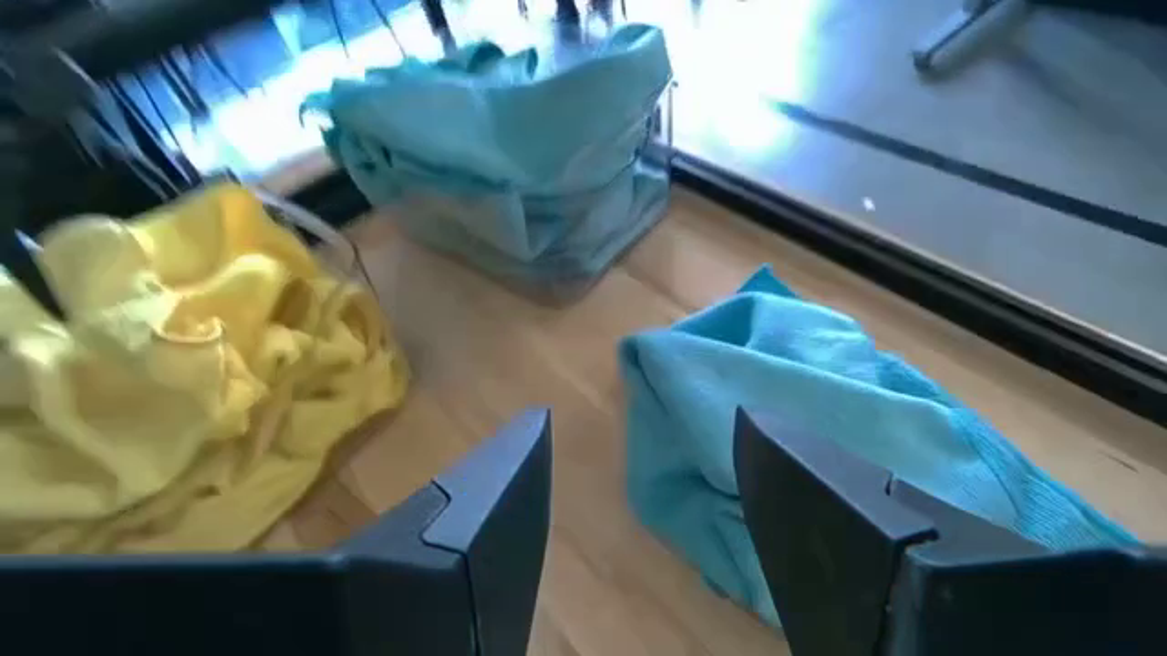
With the gripper fingers opening to 9 centimetres, is the teal-blue microfiber towel at (x=496, y=143) too wide to fit between them?

Yep

In the image, going from the teal-blue microfiber towel at (x=496, y=143) to the yellow towel at (x=185, y=398), is the direction up or down?

down

Where the yellow towel at (x=185, y=398) is the reference, is the teal-blue microfiber towel at (x=496, y=143) right or left of it in the photo?

right

